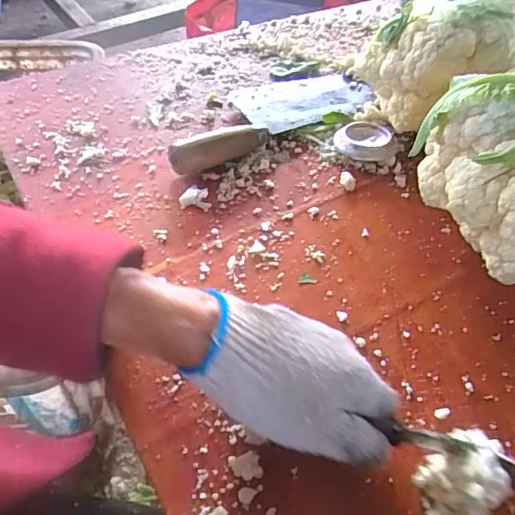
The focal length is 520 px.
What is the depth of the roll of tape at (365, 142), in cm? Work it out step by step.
Endpoints: (332, 143), (396, 143)
Real span ~ 6.5 cm
Apparent span = 396 - 332 = 64 px
Distance = focal length * real span / apparent span = 520 * 6.5 / 64 = 52.8 cm
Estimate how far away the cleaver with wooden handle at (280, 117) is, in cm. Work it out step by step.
Endpoints: (169, 163), (365, 85)
Real span ~ 21.7 cm
Apparent span = sqrt((365 - 169)**2 + (163 - 85)**2) = 211 px
Distance = focal length * real span / apparent span = 520 * 21.7 / 211 = 53.5 cm
